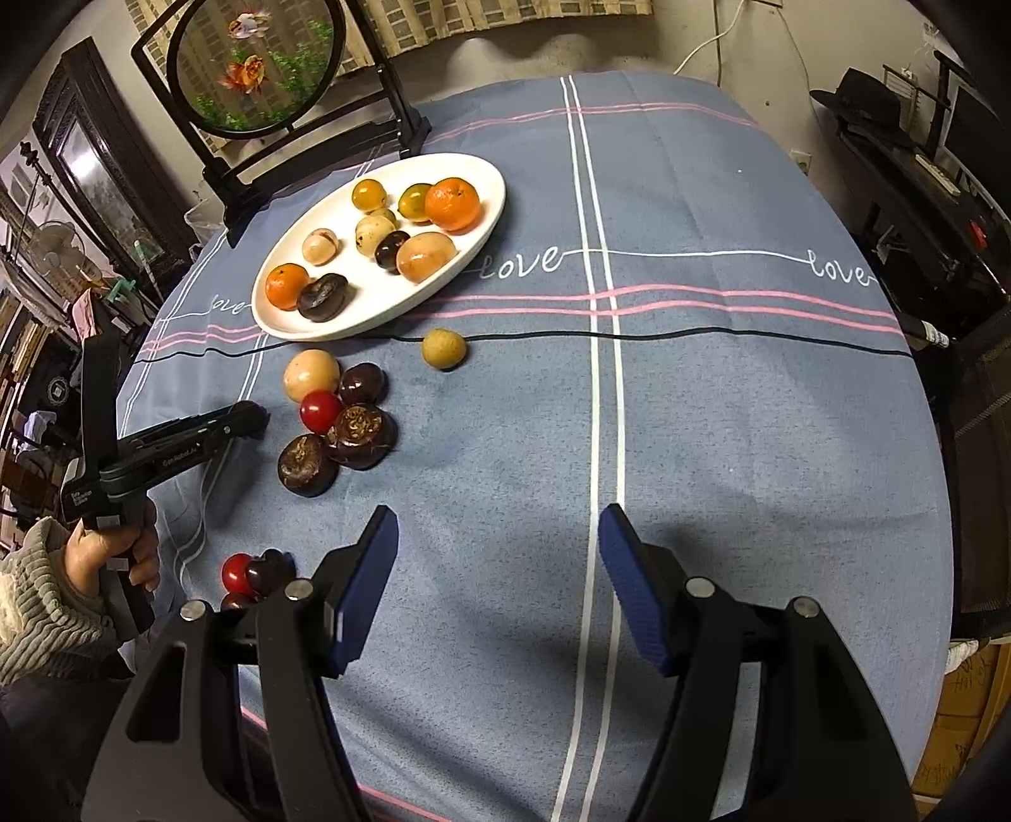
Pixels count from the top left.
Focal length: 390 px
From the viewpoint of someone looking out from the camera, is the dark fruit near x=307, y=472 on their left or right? left
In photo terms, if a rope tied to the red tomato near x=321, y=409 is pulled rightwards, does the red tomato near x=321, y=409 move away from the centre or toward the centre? toward the centre
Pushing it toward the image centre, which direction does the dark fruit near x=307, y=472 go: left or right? right
